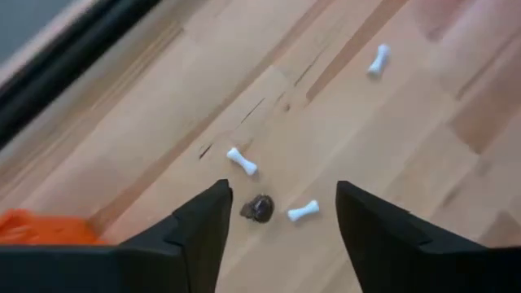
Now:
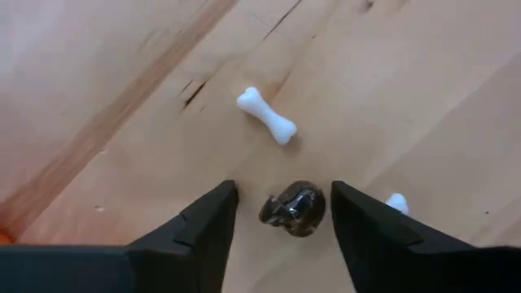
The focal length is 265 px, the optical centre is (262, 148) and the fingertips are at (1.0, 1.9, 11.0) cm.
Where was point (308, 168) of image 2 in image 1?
[265, 188]
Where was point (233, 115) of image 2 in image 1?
[224, 161]
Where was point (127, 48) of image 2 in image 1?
[173, 129]
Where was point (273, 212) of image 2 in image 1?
[247, 210]
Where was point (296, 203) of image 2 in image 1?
[258, 204]
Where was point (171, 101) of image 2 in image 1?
[193, 155]
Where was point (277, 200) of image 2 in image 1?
[249, 204]
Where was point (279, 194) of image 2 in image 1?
[250, 201]
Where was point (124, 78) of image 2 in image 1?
[170, 144]
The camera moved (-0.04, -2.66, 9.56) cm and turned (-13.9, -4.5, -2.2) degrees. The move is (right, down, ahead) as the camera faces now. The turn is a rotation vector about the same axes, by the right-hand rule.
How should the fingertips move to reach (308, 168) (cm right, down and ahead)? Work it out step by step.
Match in image 1: (265, 188)
Lens distortion: small
With the camera's turn undone = (265, 188) rotated by (13.9, 4.5, 2.2) degrees = (286, 124)
Parallax in y = 124 - 168 = -44 px
Pixels from centre = 124 - 148 = -24 px
Depth = (focal length * move down - pixels from centre * move ahead) / parallax = (265 * (-2.66) - (-24) * 9.56) / (-44) = (-704.9 - (-229.44)) / (-44) = -475.46 / (-44) = 10.8 cm
Right of the camera = (x - centre x) * depth / focal length = (308 - 262) * 10.8 / 265 = 1.9 cm
Down from the camera = (y - centre y) * depth / focal length = (168 - 148) * 10.8 / 265 = 0.8 cm
Offset = (right, down, depth) - fingertips = (1.9, 0.8, 10.8) - (1.0, 1.9, 11.0) = (0.9, -1.1, -0.2) cm
Is that point where the fingertips would close? maybe
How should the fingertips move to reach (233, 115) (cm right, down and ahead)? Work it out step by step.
Match in image 1: (224, 161)
Lens distortion: small
With the camera's turn undone = (224, 161) rotated by (13.9, 4.5, 2.2) degrees = (245, 95)
Parallax in y = 95 - 115 = -20 px
Pixels from centre = 95 - 148 = -53 px
Depth = (focal length * move down - pixels from centre * move ahead) / parallax = (265 * (-2.66) - (-53) * 9.56) / (-20) = (-704.9 - (-506.68)) / (-20) = -198.22 / (-20) = 9.9 cm
Right of the camera = (x - centre x) * depth / focal length = (233 - 262) * 9.9 / 265 = -1.1 cm
Down from the camera = (y - centre y) * depth / focal length = (115 - 148) * 9.9 / 265 = -1.2 cm
Offset = (right, down, depth) - fingertips = (-1.1, -1.2, 9.9) - (1.0, 1.9, 11.0) = (-2.1, -3.1, -1.1) cm
Is that point where the fingertips would close? no
